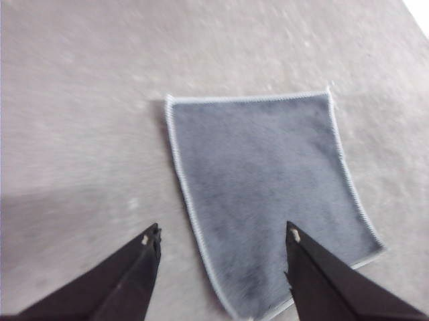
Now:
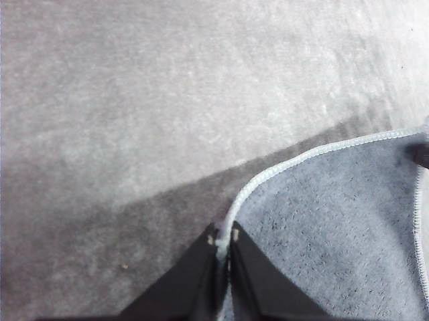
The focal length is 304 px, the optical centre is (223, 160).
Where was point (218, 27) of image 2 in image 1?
[200, 43]
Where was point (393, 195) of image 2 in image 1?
[319, 134]
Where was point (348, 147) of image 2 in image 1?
[279, 101]
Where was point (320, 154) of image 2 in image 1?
[258, 102]
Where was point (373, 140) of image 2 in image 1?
[295, 98]
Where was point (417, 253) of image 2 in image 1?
[344, 173]
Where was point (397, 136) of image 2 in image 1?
[310, 95]
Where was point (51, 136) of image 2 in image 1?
[128, 71]
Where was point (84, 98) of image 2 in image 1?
[140, 62]
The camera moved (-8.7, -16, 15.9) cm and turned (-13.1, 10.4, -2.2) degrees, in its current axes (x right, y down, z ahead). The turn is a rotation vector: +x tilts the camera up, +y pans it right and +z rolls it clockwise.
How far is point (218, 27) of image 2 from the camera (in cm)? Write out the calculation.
Match in image 1: (200, 43)
Lens distortion: small
Corrected for the turn = (200, 43) rotated by (13.1, -10.4, 2.2) degrees = (143, -54)
Parallax in y = -54 − 27 = -81 px
Pixels from centre = -54 − 160 = -214 px
Depth = (focal length × move down − pixels from centre × move ahead) / parallax = (304 × (-16) − (-214) × 15.9) / (-81) = (-4864 − (-3402.6)) / (-81) = -1461.4 / (-81) = 18.0 cm
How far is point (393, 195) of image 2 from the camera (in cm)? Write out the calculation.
Match in image 1: (319, 134)
Lens distortion: small
Corrected for the turn = (319, 134) rotated by (13.1, -10.4, 2.2) degrees = (266, 66)
Parallax in y = 66 − 195 = -129 px
Pixels from centre = 66 − 160 = -94 px
Depth = (focal length × move down − pixels from centre × move ahead) / parallax = (304 × (-16) − (-94) × 15.9) / (-129) = (-4864 − (-1494.6)) / (-129) = -3369.4 / (-129) = 26.1 cm
